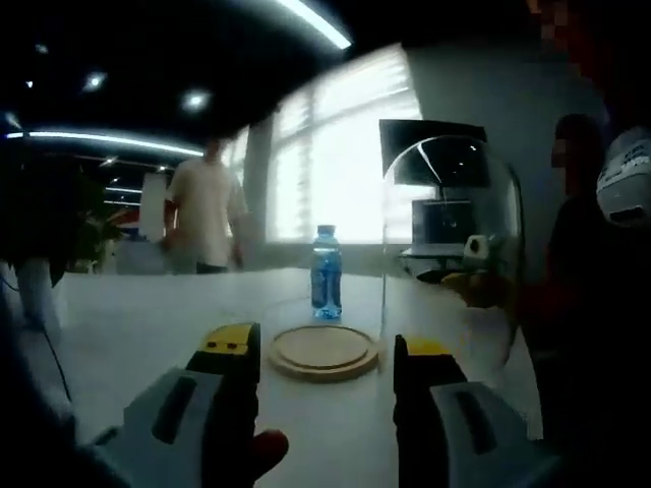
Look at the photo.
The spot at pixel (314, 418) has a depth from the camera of 15.4 cm.
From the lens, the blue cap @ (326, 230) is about 47.0 cm away.
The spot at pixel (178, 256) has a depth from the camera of 96.1 cm.
